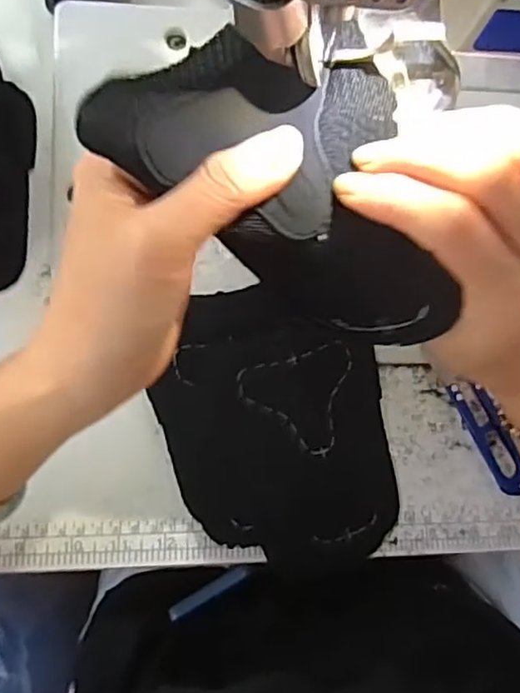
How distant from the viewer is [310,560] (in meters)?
0.358

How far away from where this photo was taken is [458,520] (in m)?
0.374

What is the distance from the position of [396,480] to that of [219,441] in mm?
111

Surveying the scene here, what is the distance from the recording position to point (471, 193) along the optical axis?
0.631ft

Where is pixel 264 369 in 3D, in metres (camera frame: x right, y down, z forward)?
(0.004, 0.014, 0.368)

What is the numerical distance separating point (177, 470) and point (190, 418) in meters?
0.031

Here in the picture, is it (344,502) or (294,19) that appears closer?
(294,19)

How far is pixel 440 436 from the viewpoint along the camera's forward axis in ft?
1.265

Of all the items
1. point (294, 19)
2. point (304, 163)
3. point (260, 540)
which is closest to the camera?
point (294, 19)

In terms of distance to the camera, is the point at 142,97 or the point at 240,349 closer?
the point at 142,97

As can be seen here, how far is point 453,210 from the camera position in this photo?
0.625 feet

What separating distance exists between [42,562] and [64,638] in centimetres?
27.0

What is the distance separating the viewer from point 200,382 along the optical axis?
37.3 centimetres

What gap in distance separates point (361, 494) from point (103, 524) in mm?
150

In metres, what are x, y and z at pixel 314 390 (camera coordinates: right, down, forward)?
(0.033, 0.026, 0.371)

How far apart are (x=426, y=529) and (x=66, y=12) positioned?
383 millimetres

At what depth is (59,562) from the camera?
0.366 metres

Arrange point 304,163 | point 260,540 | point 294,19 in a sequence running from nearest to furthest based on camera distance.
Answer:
point 294,19 < point 304,163 < point 260,540

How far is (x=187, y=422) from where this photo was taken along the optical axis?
37.2cm

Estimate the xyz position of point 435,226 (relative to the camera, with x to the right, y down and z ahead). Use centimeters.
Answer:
(5.5, -3.7, 19.2)

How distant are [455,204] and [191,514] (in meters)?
0.247

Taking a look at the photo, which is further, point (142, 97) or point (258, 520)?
point (258, 520)

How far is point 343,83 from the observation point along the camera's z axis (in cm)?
22.0
